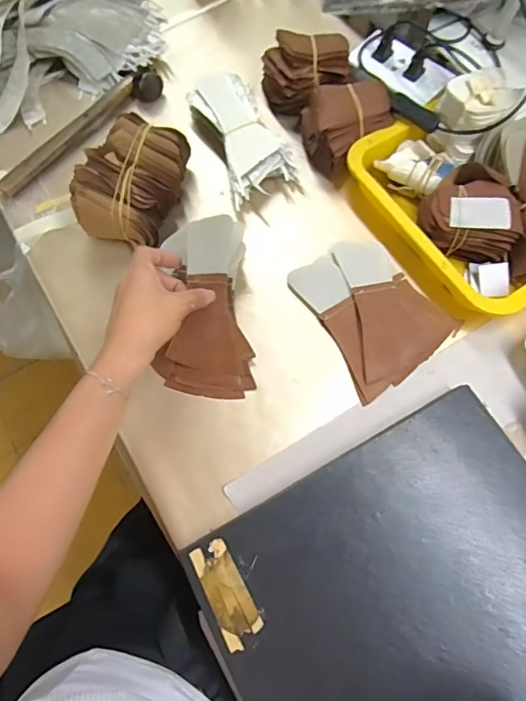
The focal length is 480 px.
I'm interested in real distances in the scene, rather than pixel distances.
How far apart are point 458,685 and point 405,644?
4.6cm

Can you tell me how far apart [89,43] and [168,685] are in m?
0.71

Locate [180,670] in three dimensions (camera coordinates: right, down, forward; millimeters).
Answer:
(-70, 269, 399)

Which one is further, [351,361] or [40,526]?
[351,361]

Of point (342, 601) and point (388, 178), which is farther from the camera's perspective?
point (388, 178)

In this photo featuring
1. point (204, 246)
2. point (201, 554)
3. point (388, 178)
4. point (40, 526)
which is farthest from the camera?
point (388, 178)

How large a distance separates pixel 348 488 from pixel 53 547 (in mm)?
244

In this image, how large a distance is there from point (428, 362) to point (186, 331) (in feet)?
0.81

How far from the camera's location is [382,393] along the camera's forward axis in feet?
1.54

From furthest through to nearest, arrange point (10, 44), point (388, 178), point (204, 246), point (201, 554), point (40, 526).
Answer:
1. point (10, 44)
2. point (388, 178)
3. point (204, 246)
4. point (201, 554)
5. point (40, 526)

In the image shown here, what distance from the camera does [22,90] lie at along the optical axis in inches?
23.78

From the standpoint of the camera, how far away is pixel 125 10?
613 millimetres

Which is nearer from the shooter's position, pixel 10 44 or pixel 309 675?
pixel 309 675

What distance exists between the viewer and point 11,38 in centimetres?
59.9

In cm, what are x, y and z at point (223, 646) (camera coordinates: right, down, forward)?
(-3.1, 23.5, 37.7)

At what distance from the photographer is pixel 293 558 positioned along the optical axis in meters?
0.40

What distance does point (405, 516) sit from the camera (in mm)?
410

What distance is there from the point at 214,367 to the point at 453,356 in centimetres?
24.3

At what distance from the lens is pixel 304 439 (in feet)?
1.51

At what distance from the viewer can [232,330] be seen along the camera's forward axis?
0.48 metres

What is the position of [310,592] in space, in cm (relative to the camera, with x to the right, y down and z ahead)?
(3.9, 19.8, 38.9)

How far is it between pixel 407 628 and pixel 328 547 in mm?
84

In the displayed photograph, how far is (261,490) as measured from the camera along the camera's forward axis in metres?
0.44
